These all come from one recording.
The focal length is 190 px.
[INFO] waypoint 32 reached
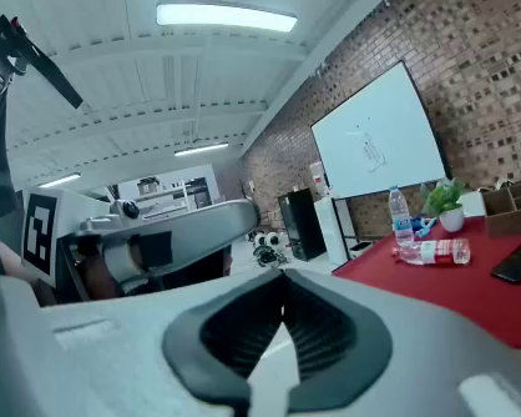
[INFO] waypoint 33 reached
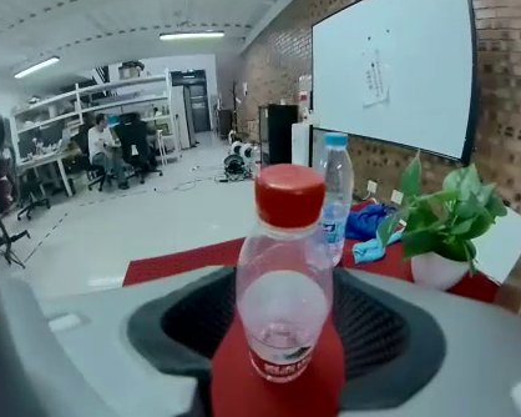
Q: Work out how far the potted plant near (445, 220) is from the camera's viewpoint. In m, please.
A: 0.18
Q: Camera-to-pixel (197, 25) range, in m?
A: 2.77
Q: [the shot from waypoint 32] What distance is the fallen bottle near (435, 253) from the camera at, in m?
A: 0.39
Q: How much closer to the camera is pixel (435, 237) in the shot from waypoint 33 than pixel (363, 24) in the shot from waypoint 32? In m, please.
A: 0.97
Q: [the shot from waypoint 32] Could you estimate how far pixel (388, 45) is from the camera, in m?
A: 1.07
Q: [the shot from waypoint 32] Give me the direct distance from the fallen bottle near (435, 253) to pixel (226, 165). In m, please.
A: 5.48
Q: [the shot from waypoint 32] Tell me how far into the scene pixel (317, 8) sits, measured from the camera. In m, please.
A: 1.35
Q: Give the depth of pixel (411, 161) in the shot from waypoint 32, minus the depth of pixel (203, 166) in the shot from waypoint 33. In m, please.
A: -2.54
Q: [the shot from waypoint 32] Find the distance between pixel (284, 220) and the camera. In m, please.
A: 3.18
